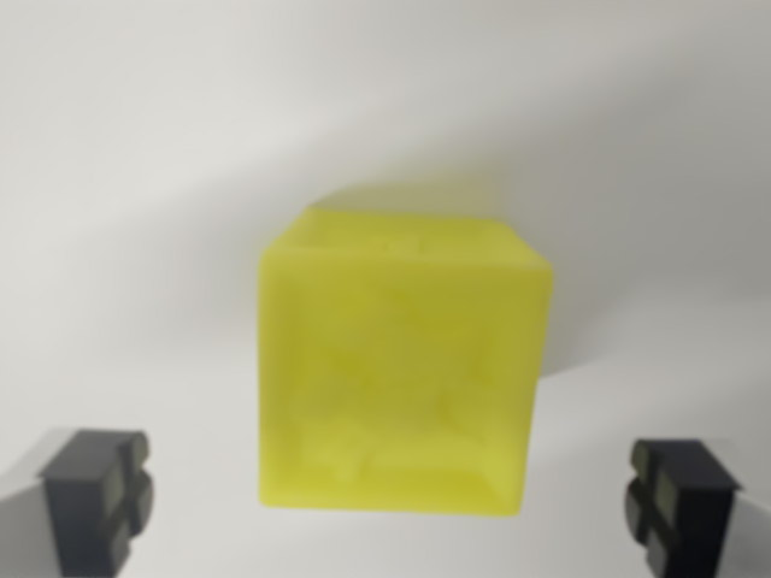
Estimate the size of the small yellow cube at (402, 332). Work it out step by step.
Actual span ≈ 7.0 cm
Opposite edges: (395, 509), (408, 215)
Apparent span = √((408 − 395)² + (509 − 215)²) = 294 px
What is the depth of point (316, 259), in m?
0.111
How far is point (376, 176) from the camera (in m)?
0.160
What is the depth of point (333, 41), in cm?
15.1
